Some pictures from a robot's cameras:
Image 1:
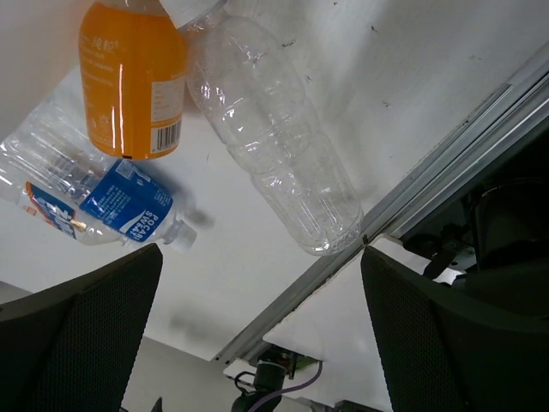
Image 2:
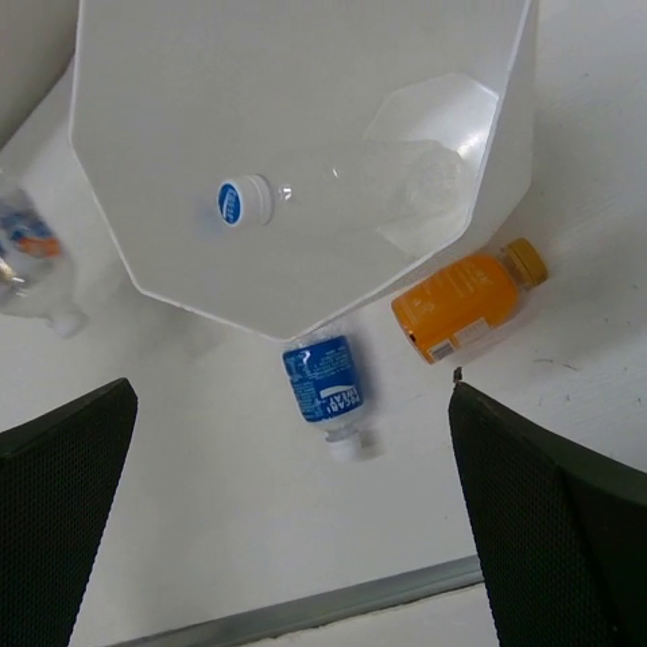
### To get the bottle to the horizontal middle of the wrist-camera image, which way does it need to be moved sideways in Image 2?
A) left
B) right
A) left

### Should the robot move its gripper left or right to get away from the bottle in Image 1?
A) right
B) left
A) right

